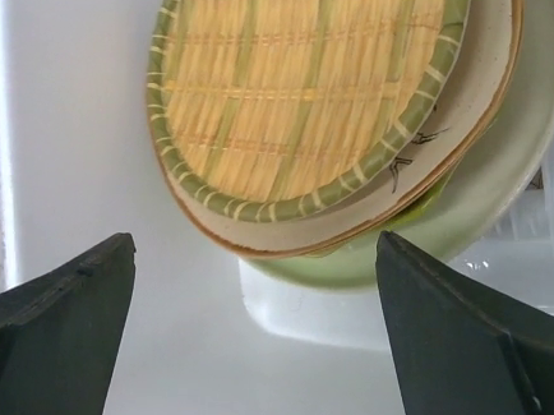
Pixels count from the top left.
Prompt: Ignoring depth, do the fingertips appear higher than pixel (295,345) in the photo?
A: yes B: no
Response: A

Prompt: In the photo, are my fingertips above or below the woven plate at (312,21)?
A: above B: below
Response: B

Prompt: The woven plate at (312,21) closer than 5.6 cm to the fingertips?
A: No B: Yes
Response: A

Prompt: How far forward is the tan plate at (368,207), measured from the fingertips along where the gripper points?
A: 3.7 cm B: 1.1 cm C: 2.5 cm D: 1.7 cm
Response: A

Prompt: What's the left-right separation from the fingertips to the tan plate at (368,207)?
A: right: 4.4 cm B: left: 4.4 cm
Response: A

